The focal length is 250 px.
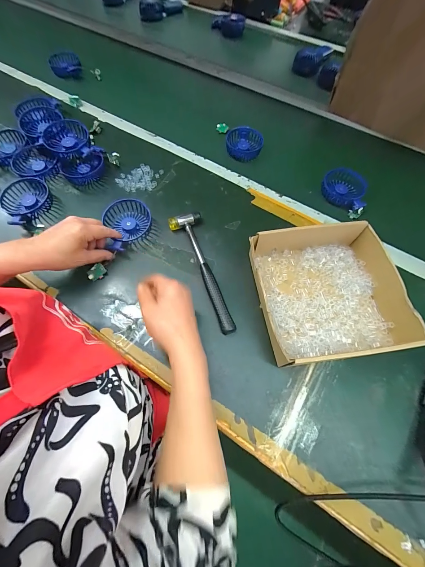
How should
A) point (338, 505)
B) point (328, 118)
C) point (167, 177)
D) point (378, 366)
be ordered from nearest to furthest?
point (338, 505), point (378, 366), point (167, 177), point (328, 118)

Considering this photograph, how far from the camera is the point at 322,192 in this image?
543 mm

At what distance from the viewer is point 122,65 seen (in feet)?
2.522

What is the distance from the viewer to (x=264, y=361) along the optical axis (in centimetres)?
40.4

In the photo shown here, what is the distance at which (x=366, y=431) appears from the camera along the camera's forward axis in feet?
1.259

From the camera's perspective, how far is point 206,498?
269 mm

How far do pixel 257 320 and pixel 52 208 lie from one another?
0.456 m

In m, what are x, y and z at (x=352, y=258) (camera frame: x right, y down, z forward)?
(0.248, -0.049, 0.457)

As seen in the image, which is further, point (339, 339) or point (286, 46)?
point (286, 46)

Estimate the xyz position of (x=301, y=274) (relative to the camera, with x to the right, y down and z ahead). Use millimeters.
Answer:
(156, -21, 455)

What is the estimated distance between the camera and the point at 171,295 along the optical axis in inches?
13.23

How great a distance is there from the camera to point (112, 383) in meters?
0.281

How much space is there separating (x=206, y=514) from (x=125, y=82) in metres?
1.111

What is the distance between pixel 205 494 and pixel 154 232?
15.25 inches

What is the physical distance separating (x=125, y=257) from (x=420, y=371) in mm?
511

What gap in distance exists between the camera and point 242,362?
40.3 cm

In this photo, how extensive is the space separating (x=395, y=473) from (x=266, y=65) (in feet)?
3.817

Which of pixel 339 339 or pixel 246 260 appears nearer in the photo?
pixel 339 339

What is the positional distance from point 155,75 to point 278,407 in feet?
3.272

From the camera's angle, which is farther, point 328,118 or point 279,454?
point 328,118

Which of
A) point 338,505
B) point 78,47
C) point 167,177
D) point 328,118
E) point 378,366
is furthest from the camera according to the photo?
point 78,47

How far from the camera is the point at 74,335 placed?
308 mm

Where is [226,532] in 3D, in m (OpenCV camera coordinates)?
(0.013, 0.237, 0.264)
